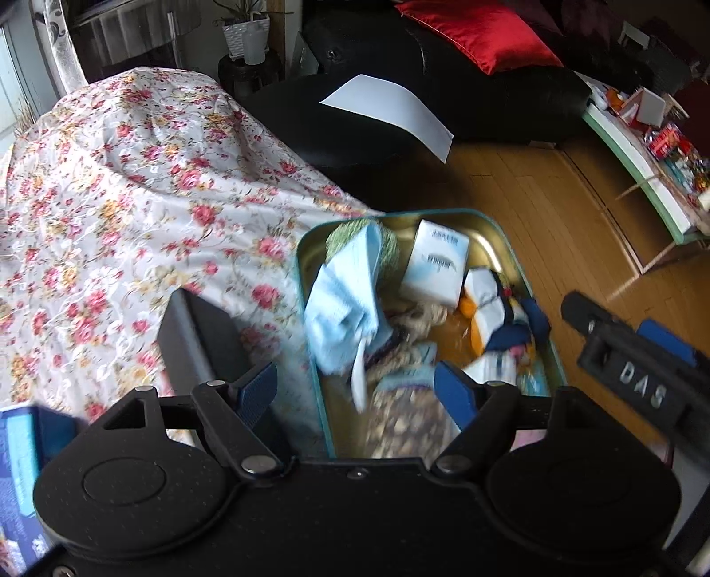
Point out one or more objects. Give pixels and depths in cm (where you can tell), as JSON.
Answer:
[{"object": "pale blue cloth", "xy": [342, 302], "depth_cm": 18.8}, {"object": "white packet", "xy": [437, 262], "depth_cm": 27.8}, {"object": "green woolly ball", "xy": [346, 235]}, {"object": "tin tray", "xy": [488, 222], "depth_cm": 30.2}, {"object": "flowered cloth", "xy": [133, 213], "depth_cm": 27.7}]

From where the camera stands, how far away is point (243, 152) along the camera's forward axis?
377mm

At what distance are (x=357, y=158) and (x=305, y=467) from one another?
0.51m

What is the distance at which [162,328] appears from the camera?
19.9cm

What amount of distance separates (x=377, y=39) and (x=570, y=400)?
884 millimetres

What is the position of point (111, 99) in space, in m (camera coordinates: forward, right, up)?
(0.336, -0.378, 0.290)

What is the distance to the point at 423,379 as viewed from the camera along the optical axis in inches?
8.39

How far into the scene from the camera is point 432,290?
26.6 centimetres

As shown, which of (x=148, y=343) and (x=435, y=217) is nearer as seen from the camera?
(x=148, y=343)

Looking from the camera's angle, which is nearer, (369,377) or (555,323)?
(369,377)

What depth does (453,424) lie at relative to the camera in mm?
204

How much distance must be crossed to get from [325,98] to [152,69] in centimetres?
34.8

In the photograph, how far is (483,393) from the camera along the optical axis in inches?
3.86

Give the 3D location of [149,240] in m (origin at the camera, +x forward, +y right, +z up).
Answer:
(0.265, -0.197, 0.046)

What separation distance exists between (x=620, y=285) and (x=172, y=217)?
1137 millimetres

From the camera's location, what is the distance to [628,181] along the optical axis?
1.06 meters

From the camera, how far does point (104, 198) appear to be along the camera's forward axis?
28.7 cm

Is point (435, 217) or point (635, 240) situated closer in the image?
point (435, 217)
